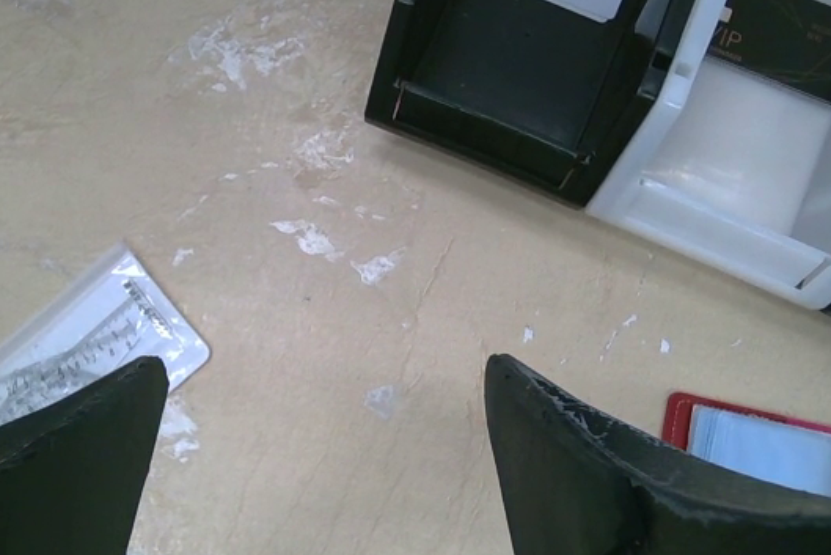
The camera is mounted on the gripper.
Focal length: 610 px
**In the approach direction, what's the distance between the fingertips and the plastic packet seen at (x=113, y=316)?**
12.2 centimeters

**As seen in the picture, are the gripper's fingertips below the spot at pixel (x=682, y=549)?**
no

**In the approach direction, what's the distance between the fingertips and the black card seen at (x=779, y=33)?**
23.5 centimeters

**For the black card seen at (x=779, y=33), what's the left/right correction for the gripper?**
right 24.3 centimeters

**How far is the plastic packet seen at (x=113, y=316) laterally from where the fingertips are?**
left 12.2 centimeters

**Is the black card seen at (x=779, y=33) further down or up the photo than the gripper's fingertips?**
up

